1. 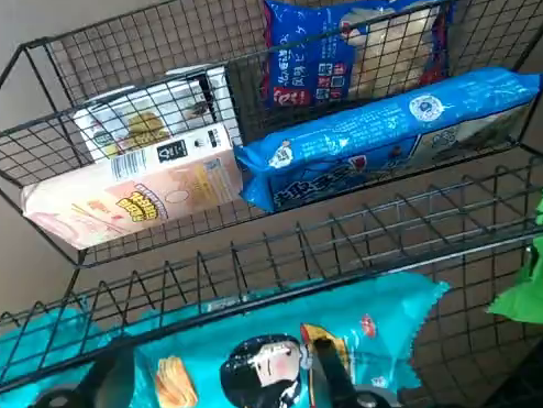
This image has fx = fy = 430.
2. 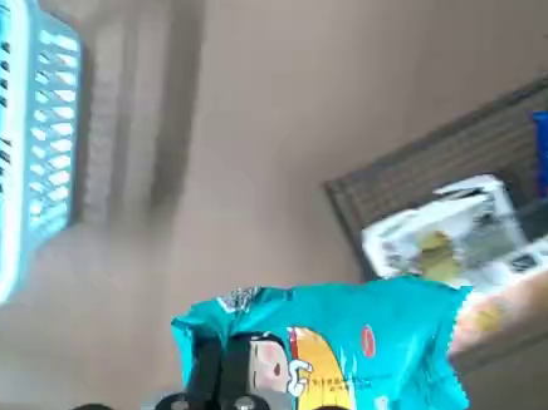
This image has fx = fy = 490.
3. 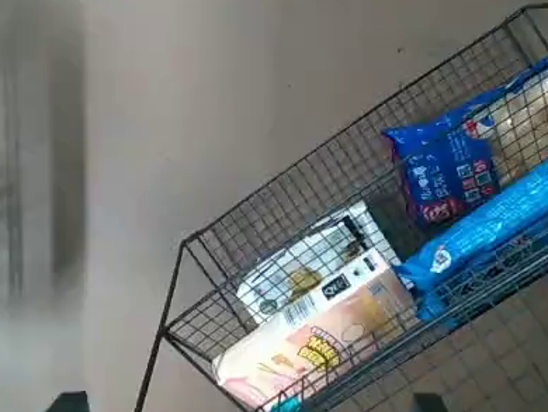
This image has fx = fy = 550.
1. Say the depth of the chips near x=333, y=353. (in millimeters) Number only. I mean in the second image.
153
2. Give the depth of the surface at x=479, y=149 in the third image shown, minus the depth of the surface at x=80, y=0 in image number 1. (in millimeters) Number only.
97
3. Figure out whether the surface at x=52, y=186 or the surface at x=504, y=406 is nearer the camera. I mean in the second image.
surface at x=52, y=186
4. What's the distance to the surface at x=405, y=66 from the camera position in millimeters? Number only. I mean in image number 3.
563
